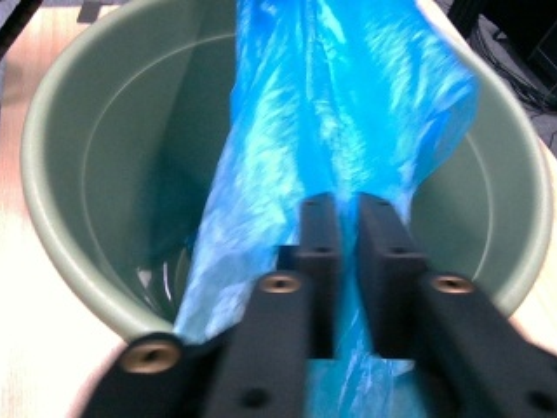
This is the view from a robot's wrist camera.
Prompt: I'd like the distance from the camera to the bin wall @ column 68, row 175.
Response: 15.5 centimeters or so.

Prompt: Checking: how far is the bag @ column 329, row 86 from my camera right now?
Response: 13.8 centimeters.

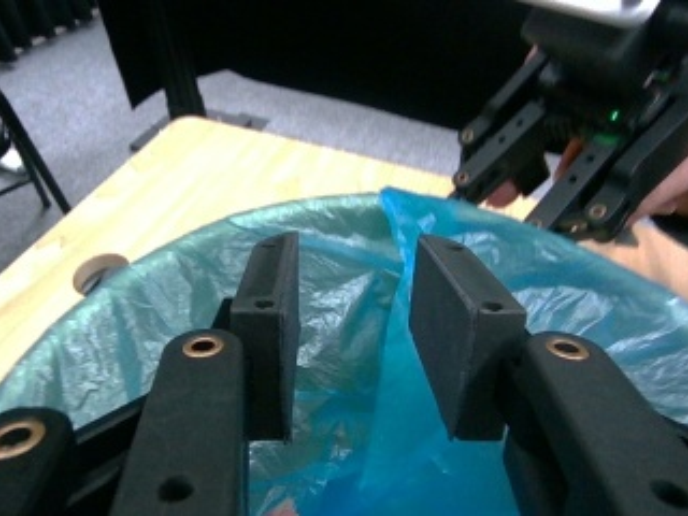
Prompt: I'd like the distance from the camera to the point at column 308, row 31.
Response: 122.9 centimeters or so.

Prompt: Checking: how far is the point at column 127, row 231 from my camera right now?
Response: 43.5 centimeters.

